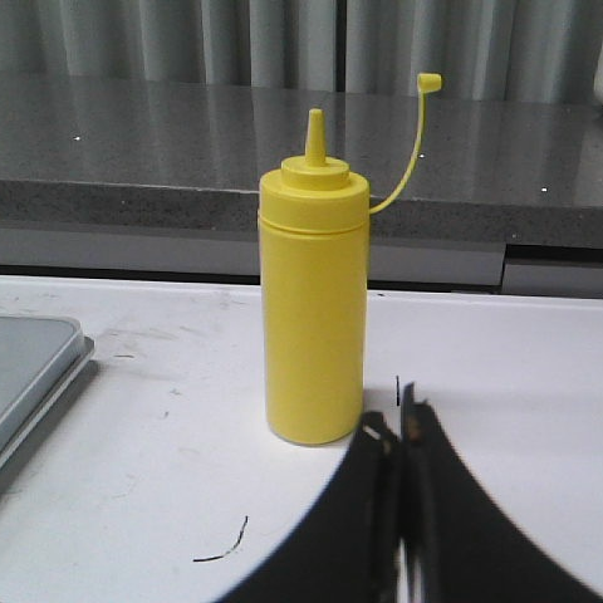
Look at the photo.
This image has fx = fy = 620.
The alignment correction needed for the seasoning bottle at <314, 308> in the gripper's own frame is 45 millimeters left and 63 millimeters down.
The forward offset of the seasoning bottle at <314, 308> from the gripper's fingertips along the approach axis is 224 millimeters.
